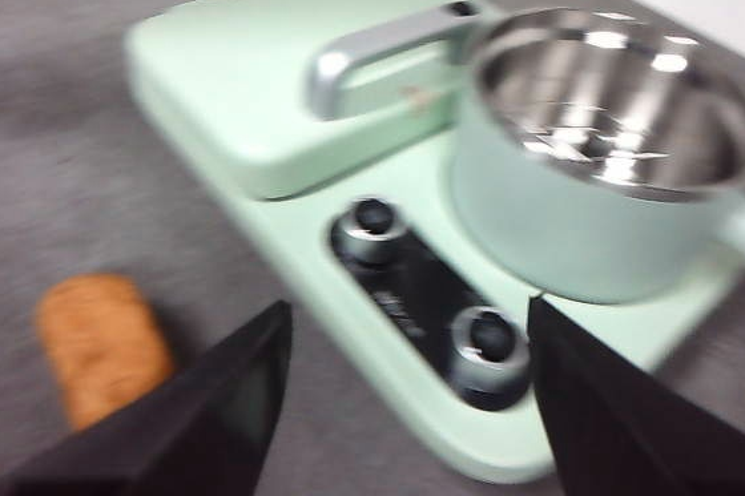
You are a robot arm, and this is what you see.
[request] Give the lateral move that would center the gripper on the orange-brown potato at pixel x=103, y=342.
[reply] 13.8 cm left
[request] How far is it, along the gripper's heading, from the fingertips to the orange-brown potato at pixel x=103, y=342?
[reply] 12.2 cm
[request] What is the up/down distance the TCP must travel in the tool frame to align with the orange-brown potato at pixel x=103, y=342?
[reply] 9.7 cm down
